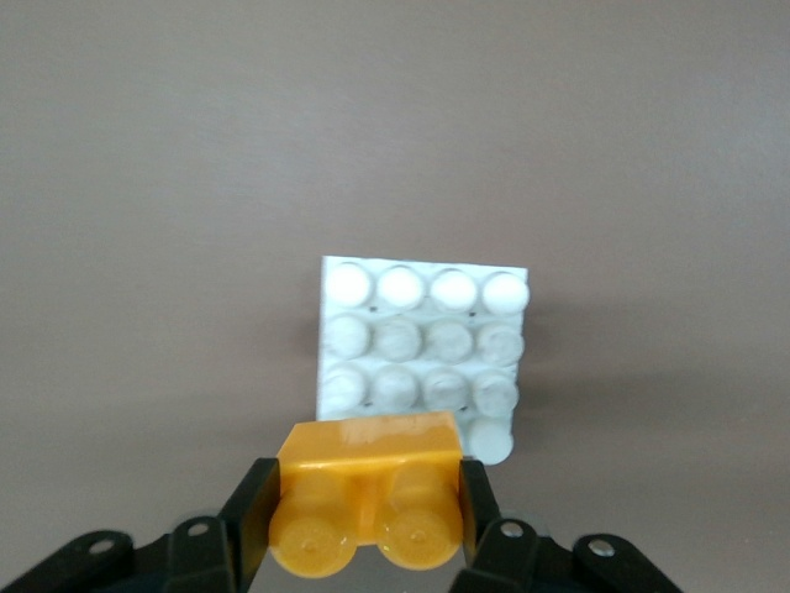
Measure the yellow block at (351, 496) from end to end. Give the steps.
Physical size ≈ 5.3 cm
Opposite edges: (280, 502), (456, 488)
Apparent size = √((456 - 280)² + (502 - 488)²) = 177 px
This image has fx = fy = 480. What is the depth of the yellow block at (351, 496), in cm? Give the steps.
Distance from the camera = focal length × physical size / apparent size = 480 × 5.3 / 177 = 14.4 cm
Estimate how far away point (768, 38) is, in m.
0.294
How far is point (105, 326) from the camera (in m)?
0.300
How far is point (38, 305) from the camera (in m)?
0.296
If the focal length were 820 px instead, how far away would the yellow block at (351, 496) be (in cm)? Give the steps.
Distance from the camera = focal length × physical size / apparent size = 820 × 5.3 / 177 = 24.6 cm
